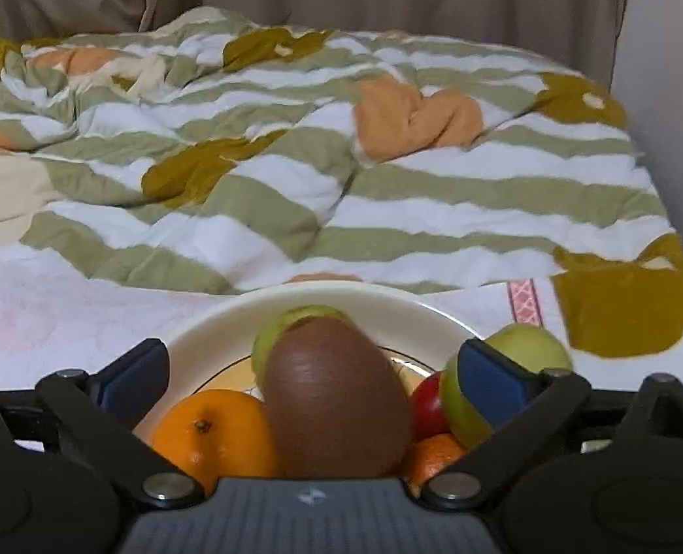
[INFO] Euclidean the plate @ (199, 331)–the spot at (470, 284): 31.5cm
[INFO] line length the spot at (333, 365) to the spot at (522, 4): 127.2cm
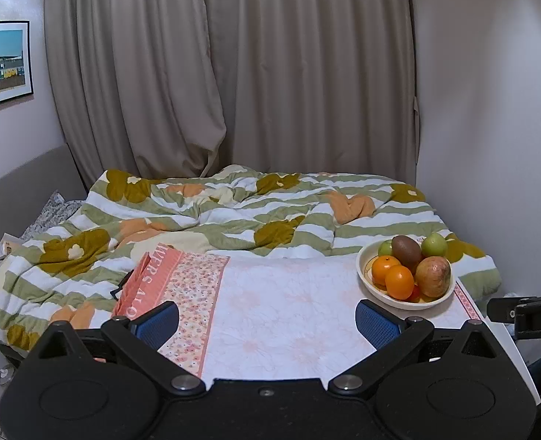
[INFO] Euclidean the bench @ (284, 315)–the spot at (273, 38): 140.2cm
[INFO] line length the spot at (477, 170) to the spot at (127, 205): 152.0cm
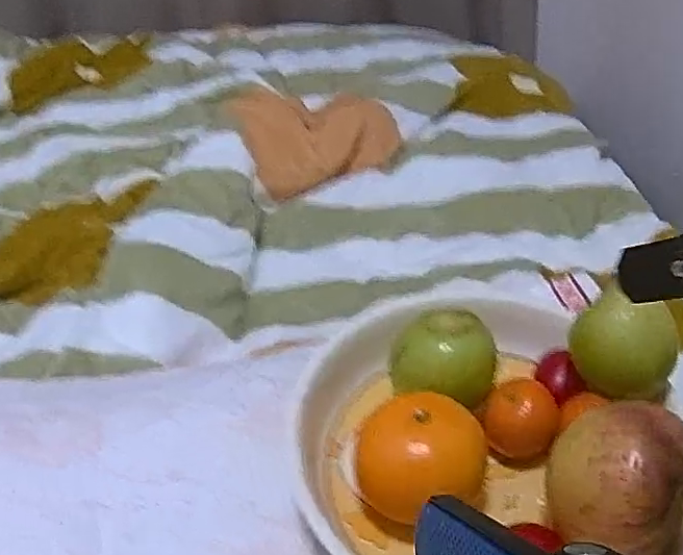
[INFO] Euclidean the spot at (39, 331)–the spot at (631, 293): 54.1cm
[INFO] line length the spot at (48, 403) to the spot at (409, 388): 18.9cm
